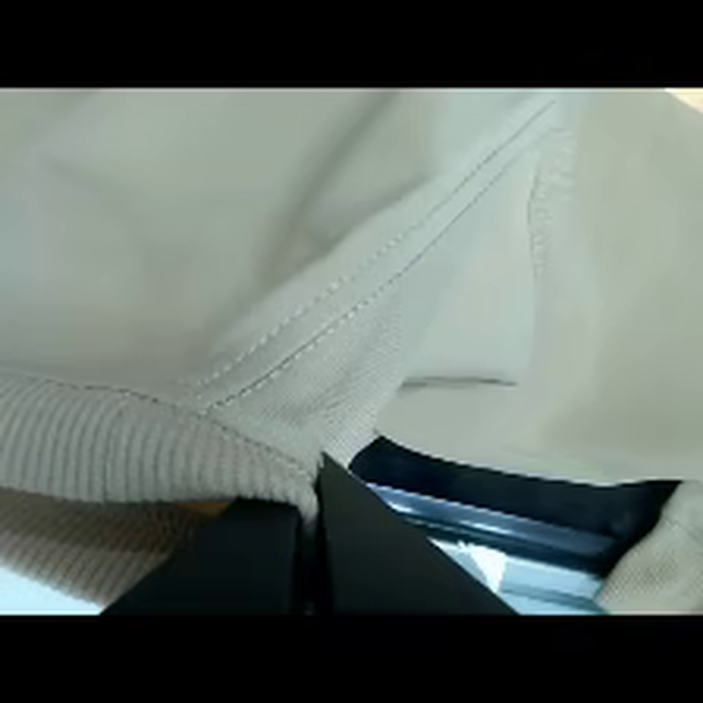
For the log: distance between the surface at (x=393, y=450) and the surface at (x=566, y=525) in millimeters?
103 mm
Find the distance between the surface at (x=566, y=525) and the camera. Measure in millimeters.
386 mm
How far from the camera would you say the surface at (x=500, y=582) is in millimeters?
399 mm
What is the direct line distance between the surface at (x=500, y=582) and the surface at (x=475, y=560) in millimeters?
20 mm
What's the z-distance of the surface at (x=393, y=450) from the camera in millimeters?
377 mm
